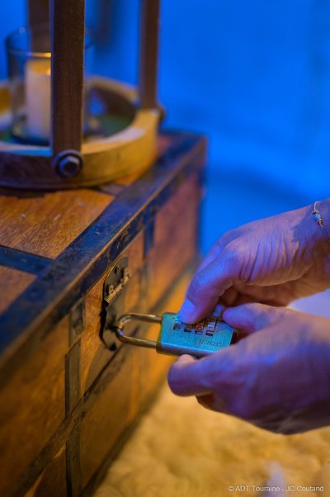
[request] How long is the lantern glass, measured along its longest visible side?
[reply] around 10.3 centimetres
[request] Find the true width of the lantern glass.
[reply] It measures about 7.0 centimetres.
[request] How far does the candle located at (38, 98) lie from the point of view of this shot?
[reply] Approximately 79.8 centimetres.
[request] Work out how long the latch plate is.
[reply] around 6.9 centimetres
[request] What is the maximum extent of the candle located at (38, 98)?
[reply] I'd put the candle located at (38, 98) at 6.8 centimetres.
